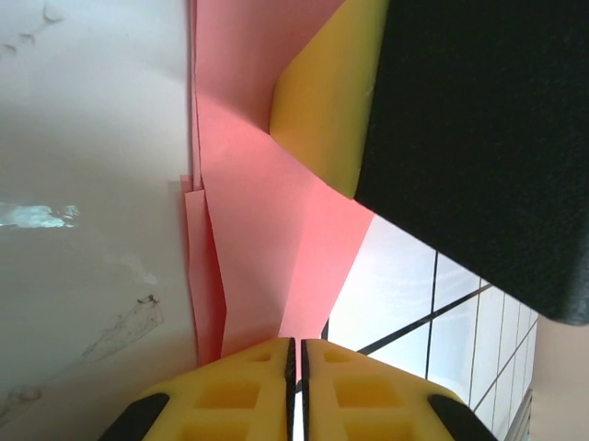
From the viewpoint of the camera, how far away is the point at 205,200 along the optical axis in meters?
0.080

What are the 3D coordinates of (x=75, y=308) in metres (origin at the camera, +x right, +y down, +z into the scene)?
(-0.037, 0.015, 0.061)

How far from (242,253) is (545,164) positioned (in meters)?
0.064

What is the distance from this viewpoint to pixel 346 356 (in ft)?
0.262

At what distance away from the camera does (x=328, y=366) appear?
7.5 cm

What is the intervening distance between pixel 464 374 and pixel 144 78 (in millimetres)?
277

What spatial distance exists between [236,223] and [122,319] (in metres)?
0.032

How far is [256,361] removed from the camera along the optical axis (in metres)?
0.078

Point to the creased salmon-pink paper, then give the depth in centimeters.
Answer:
(259, 230), 9.3 centimeters

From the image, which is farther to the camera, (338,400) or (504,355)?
(504,355)

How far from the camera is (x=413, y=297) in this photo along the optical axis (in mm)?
174

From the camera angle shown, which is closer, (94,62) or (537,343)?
(94,62)

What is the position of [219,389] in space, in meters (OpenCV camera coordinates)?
(-0.014, 0.033, 0.072)

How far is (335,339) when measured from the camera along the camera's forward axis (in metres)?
0.124

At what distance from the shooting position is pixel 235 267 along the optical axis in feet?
0.288

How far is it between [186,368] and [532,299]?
0.067m

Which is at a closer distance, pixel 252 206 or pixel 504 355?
pixel 252 206

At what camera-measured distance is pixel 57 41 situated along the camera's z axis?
0.056 m
